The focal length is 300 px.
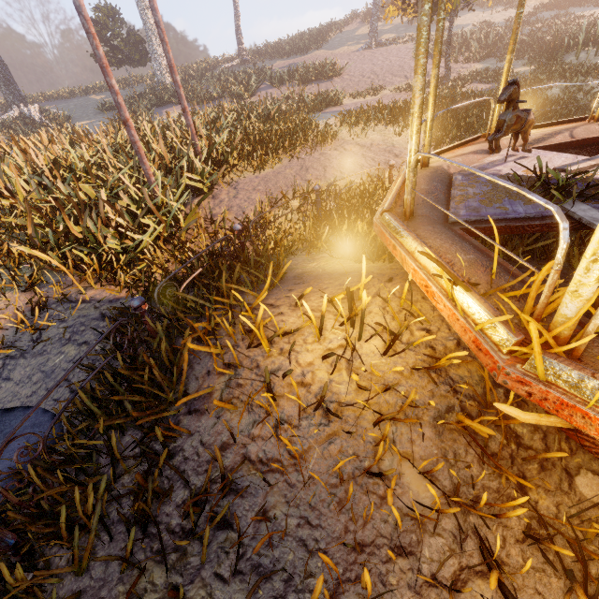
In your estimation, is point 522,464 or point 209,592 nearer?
point 209,592

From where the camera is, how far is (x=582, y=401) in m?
1.32

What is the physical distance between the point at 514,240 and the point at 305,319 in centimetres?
304

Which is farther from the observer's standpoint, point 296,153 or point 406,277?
point 296,153

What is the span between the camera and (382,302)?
2736mm

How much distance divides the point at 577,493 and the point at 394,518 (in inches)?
41.6

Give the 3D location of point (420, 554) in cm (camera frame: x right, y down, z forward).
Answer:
(61, 128, 150)

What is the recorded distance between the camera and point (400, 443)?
6.36 feet

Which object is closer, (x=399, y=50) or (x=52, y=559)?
(x=52, y=559)

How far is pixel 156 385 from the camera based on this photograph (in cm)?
284

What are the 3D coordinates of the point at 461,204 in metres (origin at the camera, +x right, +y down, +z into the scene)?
(1.85, -1.08, 3.41)

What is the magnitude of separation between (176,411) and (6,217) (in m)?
7.28

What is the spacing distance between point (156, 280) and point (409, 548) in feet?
15.2

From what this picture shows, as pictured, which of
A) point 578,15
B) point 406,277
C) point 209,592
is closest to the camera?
point 209,592

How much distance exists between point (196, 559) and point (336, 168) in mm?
7437

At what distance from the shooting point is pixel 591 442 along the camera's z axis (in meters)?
1.79

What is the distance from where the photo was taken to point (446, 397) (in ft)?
6.77

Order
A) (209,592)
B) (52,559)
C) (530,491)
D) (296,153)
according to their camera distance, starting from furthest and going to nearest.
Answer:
(296,153) > (52,559) > (530,491) > (209,592)

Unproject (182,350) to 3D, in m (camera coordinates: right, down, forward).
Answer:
(-1.14, 0.49, 2.90)

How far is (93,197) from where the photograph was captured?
6316 mm

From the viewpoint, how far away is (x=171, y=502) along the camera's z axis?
6.46 feet

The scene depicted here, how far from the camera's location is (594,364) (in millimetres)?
1458

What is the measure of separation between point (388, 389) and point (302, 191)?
5.81 metres
